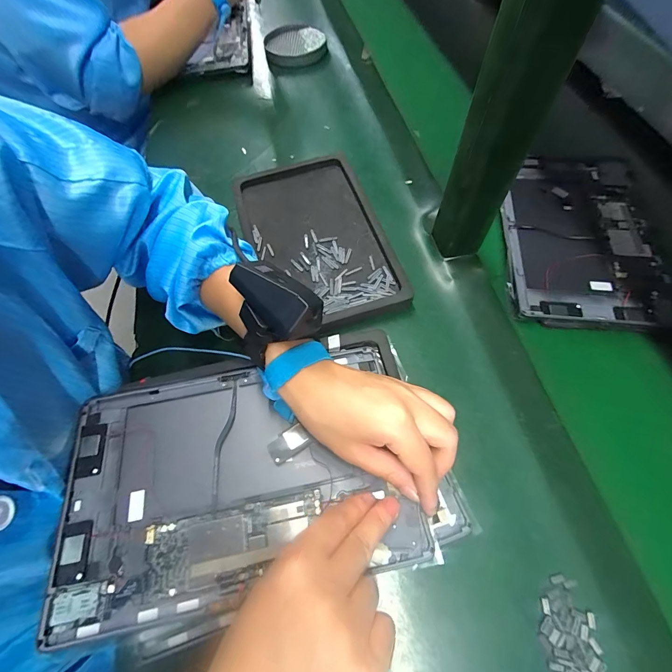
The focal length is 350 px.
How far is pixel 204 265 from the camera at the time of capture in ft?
0.921

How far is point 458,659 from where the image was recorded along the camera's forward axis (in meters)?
0.242

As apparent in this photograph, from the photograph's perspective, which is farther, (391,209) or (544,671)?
(391,209)

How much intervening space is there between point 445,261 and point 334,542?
0.307 meters

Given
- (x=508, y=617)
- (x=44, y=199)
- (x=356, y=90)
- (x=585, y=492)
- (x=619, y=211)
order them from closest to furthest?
(x=44, y=199), (x=508, y=617), (x=585, y=492), (x=619, y=211), (x=356, y=90)

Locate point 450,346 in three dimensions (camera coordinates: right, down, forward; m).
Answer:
(0.114, 0.011, 0.347)

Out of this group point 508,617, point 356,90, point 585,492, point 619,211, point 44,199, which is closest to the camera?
point 44,199

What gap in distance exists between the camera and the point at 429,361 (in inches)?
13.43

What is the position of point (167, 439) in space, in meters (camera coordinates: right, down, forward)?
(-0.138, 0.085, 0.284)

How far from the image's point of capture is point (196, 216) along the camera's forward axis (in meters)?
0.284

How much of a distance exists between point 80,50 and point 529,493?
0.747m

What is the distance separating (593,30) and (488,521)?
82.5cm

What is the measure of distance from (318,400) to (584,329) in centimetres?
29.5

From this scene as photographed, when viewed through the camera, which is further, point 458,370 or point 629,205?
point 629,205

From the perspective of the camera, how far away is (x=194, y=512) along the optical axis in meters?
0.252

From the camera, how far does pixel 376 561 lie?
232mm

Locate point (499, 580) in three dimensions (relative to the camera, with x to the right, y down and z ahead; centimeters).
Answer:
(12.4, 18.5, 26.3)

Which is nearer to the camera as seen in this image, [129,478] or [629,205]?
[129,478]

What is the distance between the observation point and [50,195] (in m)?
0.225

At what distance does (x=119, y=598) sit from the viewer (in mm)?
225

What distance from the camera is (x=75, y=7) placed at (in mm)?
446

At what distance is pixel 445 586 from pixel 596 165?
517 mm

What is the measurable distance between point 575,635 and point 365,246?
37.5 cm
